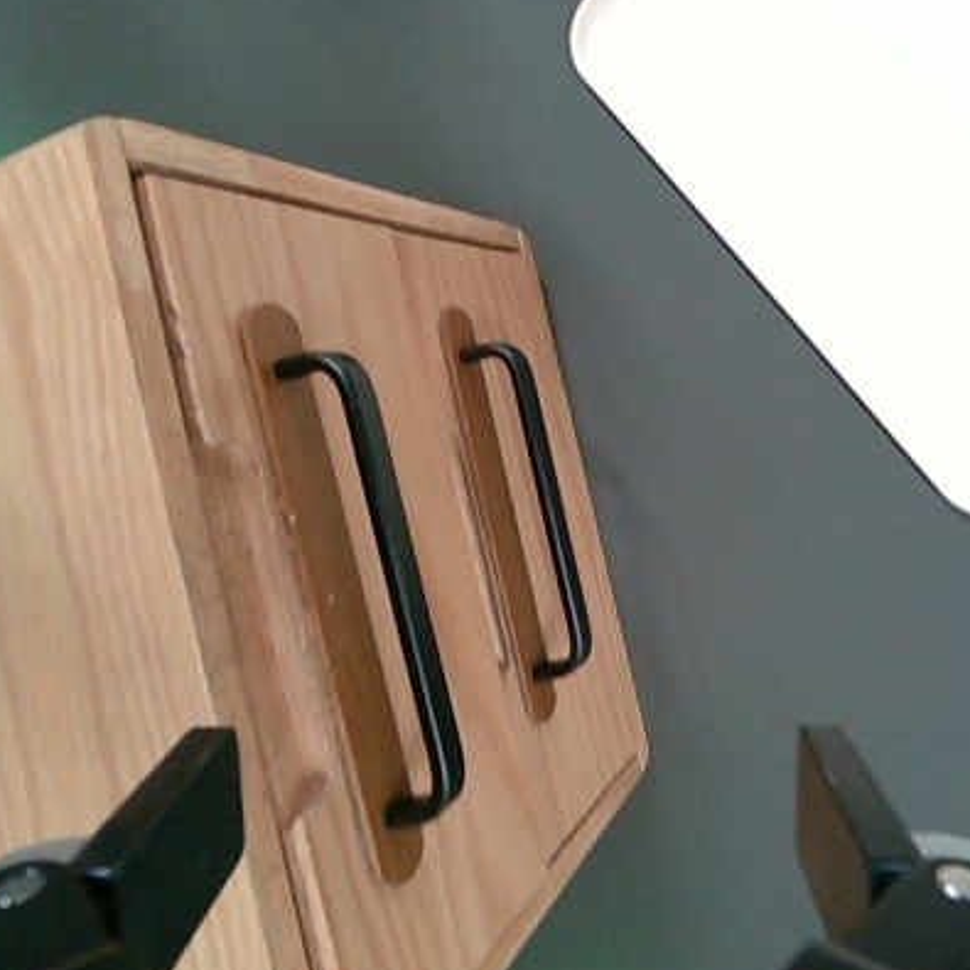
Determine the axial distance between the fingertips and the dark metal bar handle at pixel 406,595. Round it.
17 centimetres in the pointing direction.
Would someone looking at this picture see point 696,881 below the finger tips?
Yes.
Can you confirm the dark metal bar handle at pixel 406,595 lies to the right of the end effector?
No.
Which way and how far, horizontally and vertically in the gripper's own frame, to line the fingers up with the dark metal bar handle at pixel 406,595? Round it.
Move 5 centimetres to the left and 3 centimetres down.
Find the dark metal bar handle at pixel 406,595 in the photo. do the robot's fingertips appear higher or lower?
In the photo, the robot's fingertips appear lower than the dark metal bar handle at pixel 406,595.
